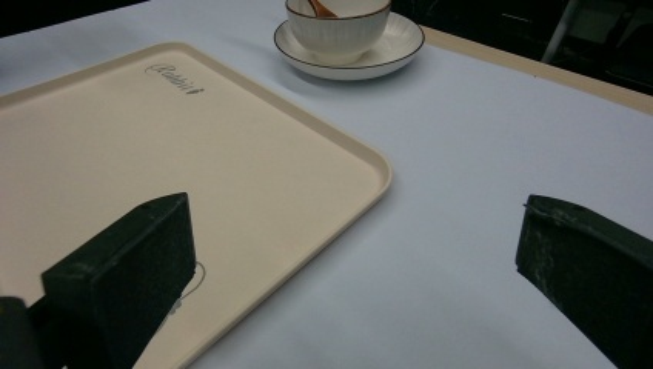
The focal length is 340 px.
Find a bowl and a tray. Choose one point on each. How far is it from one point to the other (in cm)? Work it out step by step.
Bowl: at (339, 37), depth ≈ 34.8 cm
Tray: at (153, 126), depth ≈ 33.0 cm
Gap across the image ≈ 20.9 cm
Depth gap = 34.8 - 33.0 = 1.8 cm
Total distance = √(gap across the image² + depth gap²) = √(20.9² + 1.8²) = 21.0 cm
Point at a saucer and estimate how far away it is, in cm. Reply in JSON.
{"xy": [398, 46], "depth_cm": 40.2}
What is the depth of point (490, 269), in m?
0.22
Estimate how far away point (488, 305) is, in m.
0.20
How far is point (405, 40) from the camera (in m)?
0.40
